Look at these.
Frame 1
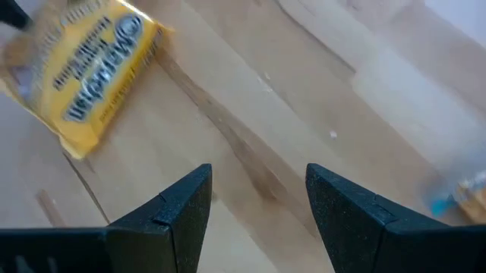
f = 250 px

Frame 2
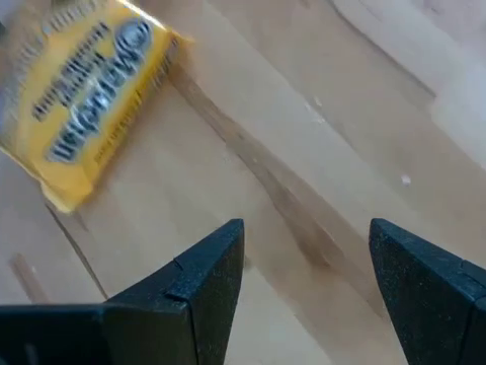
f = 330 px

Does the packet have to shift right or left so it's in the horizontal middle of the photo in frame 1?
right
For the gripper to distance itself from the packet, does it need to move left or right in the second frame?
right
